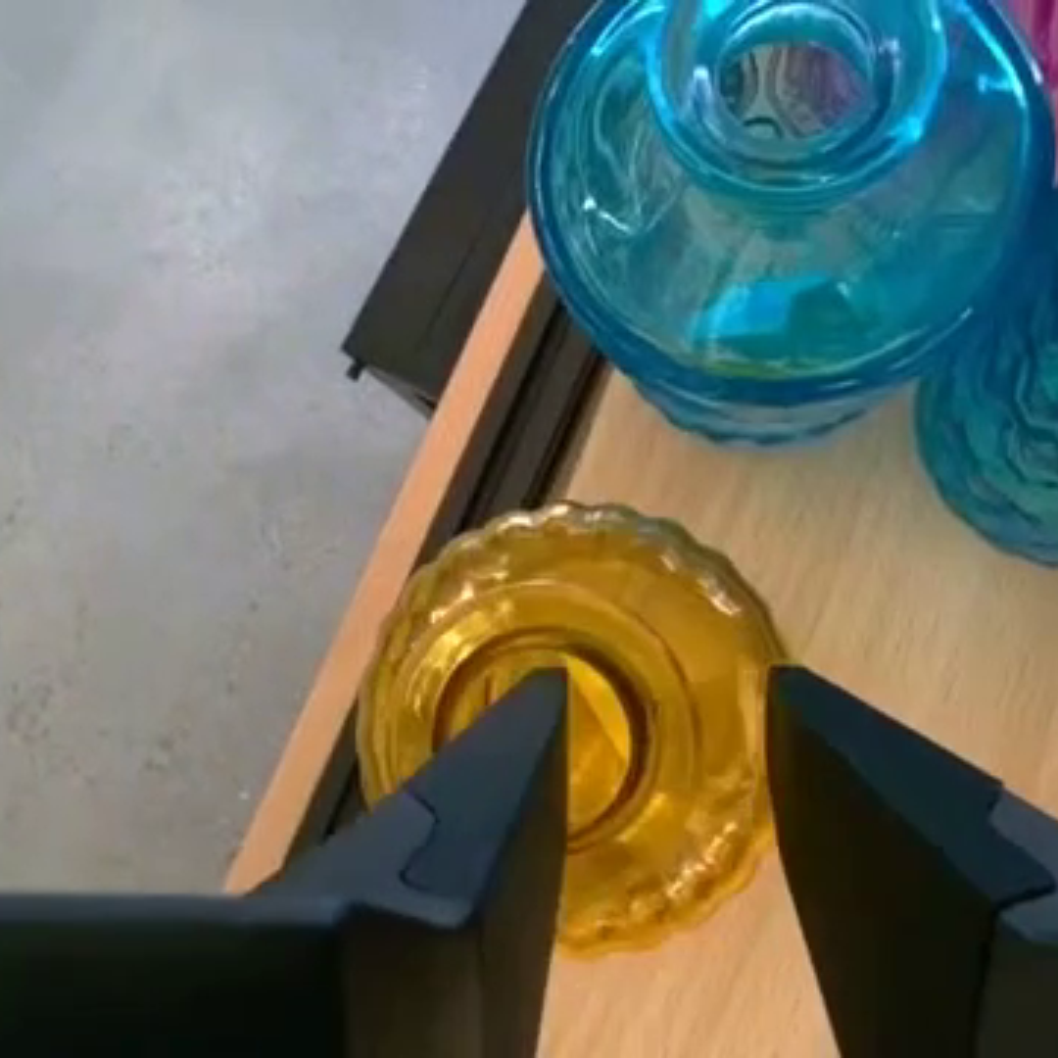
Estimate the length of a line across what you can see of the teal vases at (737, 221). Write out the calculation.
Actual span ≈ 6.4 cm
Edge pixels: (533, 221), (1030, 221)
Span in the image = 1030 − 533 = 497 px
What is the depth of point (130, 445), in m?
1.16
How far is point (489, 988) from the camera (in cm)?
6.1
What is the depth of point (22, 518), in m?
1.17
